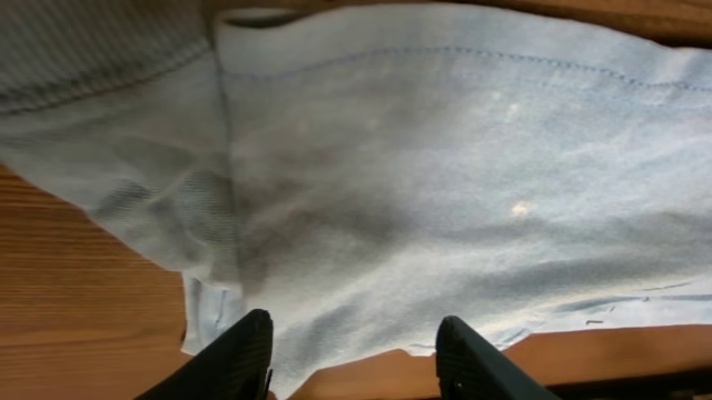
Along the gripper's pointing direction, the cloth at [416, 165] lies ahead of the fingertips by 1.4 inches.
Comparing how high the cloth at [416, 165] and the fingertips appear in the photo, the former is higher.
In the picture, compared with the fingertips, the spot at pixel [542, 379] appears lower.
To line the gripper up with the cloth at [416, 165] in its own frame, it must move 1.3 inches up.
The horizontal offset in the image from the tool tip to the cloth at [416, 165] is 0.8 inches to the right.
